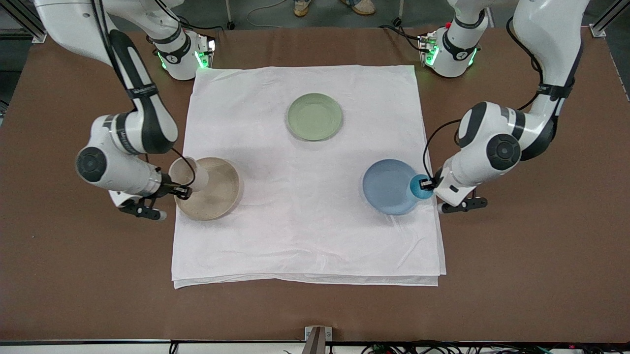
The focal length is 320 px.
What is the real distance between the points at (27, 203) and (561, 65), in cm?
158.2
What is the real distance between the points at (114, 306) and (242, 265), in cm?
41.0
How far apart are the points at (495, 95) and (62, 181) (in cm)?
162.8
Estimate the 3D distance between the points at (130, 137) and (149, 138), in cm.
4.2
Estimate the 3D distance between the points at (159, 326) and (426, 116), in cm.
113.9
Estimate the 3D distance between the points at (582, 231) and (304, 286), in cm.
91.8
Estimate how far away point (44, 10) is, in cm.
58.7
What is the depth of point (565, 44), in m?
0.601
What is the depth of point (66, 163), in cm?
117.6
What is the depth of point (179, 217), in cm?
108.6
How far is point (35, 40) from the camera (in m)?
1.366
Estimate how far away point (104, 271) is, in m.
1.039
